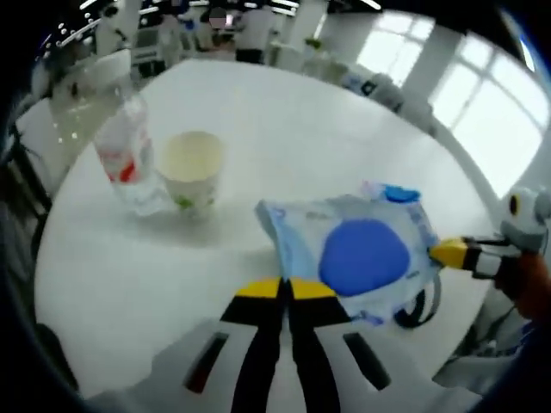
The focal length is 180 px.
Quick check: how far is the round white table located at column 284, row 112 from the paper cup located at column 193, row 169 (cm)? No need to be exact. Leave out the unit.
34

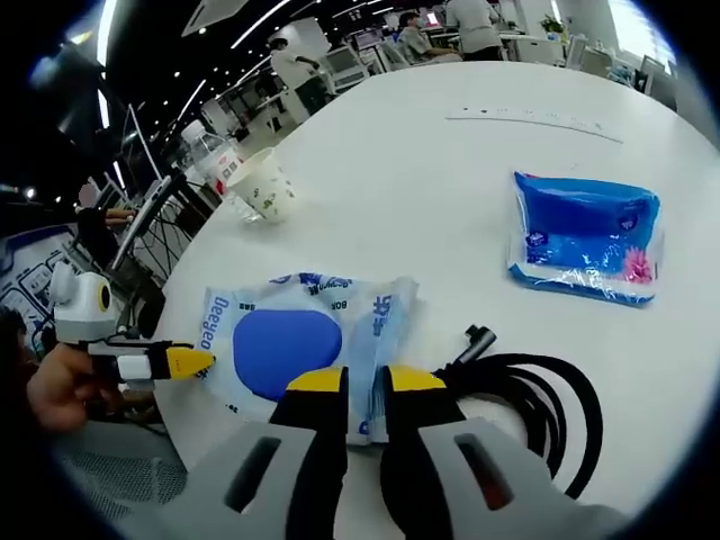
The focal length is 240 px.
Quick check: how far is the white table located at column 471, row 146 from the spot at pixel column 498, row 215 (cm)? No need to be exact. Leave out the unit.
12

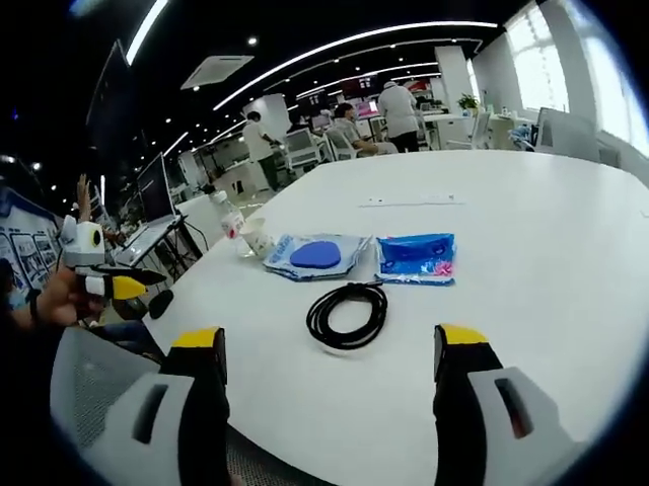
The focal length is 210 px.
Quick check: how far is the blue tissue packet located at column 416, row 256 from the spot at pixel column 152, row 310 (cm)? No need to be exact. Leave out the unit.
62

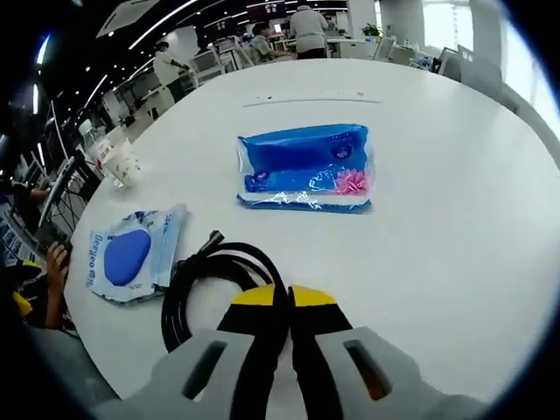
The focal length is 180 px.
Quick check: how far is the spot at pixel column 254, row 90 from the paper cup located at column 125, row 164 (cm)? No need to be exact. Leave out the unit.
36

